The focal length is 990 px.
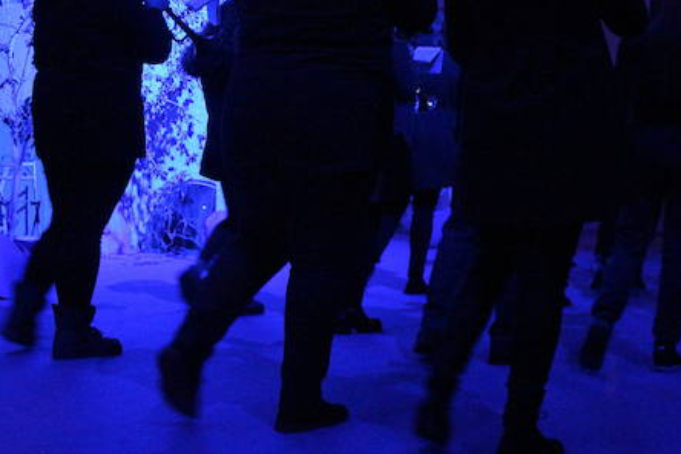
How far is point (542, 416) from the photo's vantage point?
2707mm

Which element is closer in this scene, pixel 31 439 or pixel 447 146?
pixel 31 439

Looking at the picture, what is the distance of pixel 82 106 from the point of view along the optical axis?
3.25 metres

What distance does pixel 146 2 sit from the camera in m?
3.40

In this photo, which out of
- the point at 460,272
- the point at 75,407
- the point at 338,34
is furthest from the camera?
the point at 460,272

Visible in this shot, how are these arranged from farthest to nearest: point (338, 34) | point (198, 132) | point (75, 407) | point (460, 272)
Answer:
1. point (198, 132)
2. point (460, 272)
3. point (75, 407)
4. point (338, 34)

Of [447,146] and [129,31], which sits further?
[447,146]

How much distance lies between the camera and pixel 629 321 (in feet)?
14.8

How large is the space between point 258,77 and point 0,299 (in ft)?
10.1

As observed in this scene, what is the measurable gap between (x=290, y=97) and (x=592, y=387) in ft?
4.63

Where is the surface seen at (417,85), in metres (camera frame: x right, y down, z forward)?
(0.29, -0.53, 3.71)

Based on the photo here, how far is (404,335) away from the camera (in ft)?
13.4

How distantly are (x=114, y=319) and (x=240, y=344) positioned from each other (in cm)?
88

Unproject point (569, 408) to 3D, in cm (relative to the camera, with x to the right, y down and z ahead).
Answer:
(65, 51, 282)

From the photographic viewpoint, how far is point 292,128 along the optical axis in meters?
2.40

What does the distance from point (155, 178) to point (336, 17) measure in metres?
5.49

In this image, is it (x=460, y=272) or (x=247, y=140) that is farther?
(x=460, y=272)

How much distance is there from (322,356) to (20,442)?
2.39 feet

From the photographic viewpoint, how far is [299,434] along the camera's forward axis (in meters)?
2.54

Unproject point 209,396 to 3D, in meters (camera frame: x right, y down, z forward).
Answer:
(-0.37, 0.48, 2.97)

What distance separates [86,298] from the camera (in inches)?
138

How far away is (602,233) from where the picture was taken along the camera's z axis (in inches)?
201

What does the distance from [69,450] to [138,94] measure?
4.50ft
